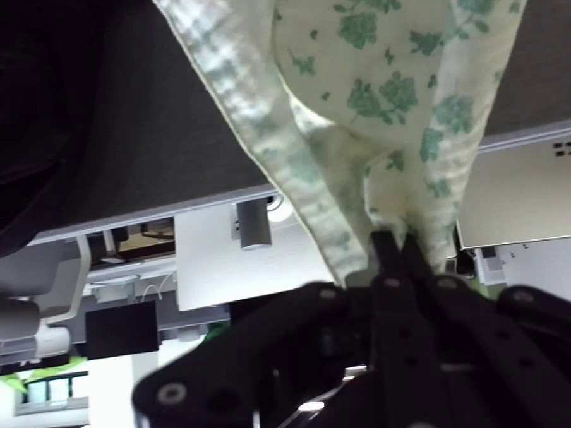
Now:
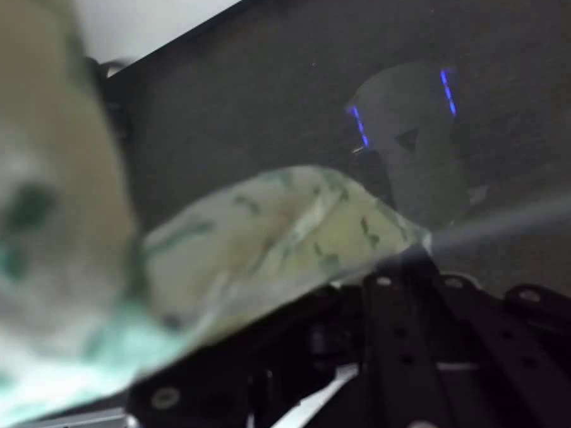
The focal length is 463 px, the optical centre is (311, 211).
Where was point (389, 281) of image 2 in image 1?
on the gripper
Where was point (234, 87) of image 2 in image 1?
out of view
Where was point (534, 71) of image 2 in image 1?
out of view
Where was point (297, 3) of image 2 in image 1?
out of view
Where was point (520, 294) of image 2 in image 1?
on the gripper
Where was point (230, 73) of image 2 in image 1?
out of view
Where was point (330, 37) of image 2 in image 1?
out of view
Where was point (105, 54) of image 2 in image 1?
out of view
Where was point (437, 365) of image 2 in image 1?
on the gripper
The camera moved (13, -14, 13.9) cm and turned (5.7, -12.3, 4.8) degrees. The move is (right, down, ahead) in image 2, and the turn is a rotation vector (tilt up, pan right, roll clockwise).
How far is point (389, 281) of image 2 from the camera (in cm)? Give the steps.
Match in image 1: it moves with the camera, so can't triangulate
Depth ≈ 12.8 cm
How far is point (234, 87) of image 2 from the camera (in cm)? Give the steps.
Match in image 1: out of view, so can't triangulate
Depth ≈ 53.5 cm
